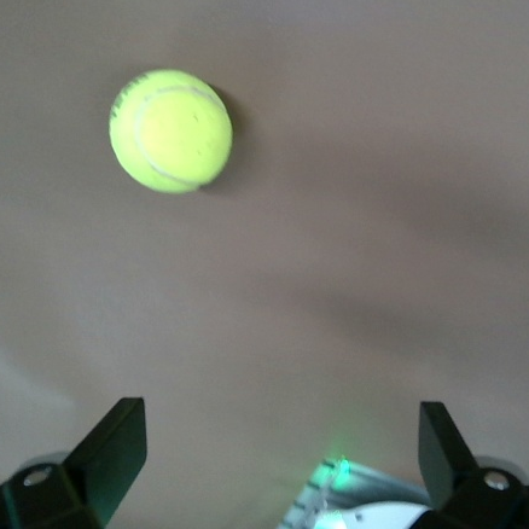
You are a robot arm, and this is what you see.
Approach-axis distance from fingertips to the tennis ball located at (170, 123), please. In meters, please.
0.095m
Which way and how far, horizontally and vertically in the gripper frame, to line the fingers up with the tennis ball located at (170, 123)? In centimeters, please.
left 6.5cm, up 11.1cm
